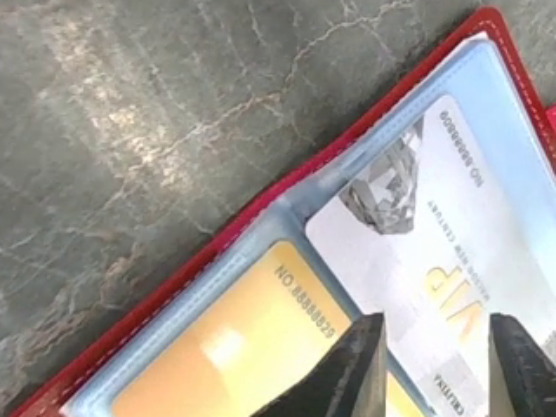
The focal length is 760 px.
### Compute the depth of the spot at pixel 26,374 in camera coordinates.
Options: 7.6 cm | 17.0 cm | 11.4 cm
17.0 cm

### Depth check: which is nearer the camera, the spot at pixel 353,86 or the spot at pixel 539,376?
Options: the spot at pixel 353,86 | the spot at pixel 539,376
the spot at pixel 539,376

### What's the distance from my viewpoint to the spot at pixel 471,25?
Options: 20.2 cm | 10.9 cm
20.2 cm

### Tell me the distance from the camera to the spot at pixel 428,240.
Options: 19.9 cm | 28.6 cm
19.9 cm

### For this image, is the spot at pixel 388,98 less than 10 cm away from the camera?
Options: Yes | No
No

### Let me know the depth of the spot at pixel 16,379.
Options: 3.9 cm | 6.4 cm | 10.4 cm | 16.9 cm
16.9 cm

